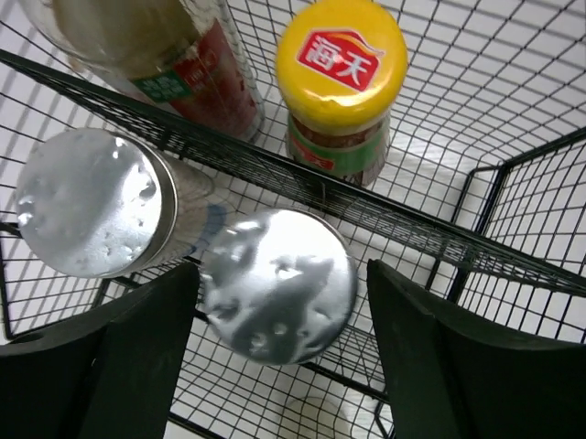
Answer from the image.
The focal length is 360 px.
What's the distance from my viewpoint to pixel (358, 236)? 30.5 cm.
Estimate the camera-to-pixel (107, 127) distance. 33.5 cm.
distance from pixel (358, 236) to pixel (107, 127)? 25.1 cm.
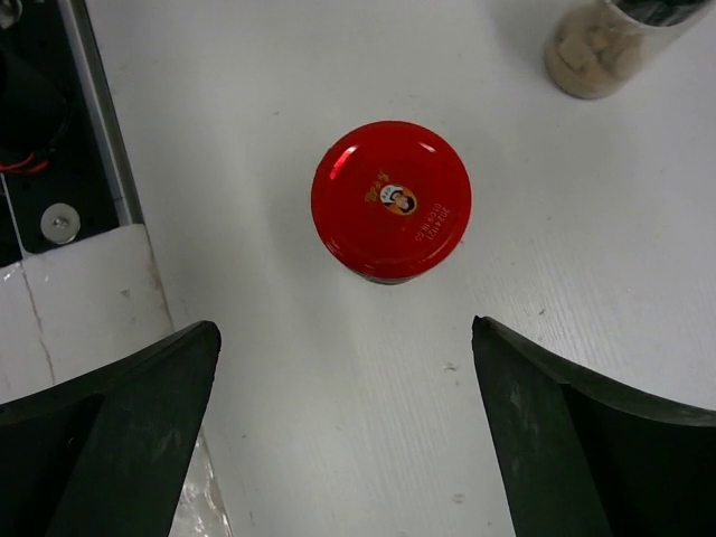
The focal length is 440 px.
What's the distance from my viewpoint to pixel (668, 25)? 22.4 cm.
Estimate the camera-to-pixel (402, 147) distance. 17.8 cm.
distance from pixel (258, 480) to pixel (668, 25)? 36.6 cm.
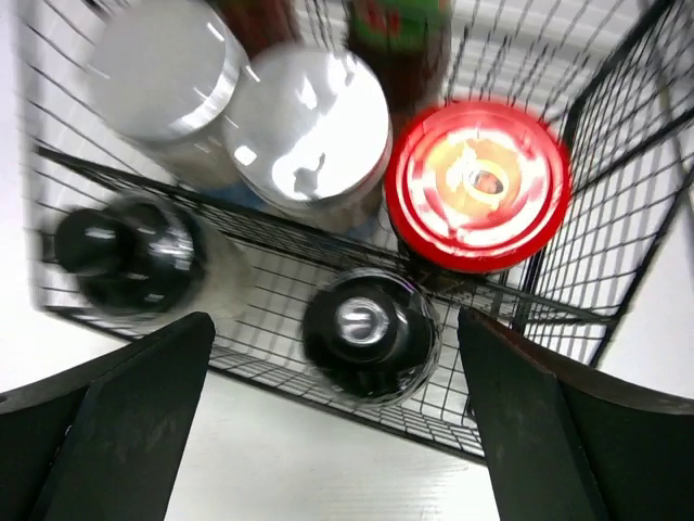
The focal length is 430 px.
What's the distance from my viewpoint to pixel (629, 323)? 31.3 cm.
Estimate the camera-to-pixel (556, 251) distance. 31.5 cm.
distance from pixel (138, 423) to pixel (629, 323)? 33.4 cm.
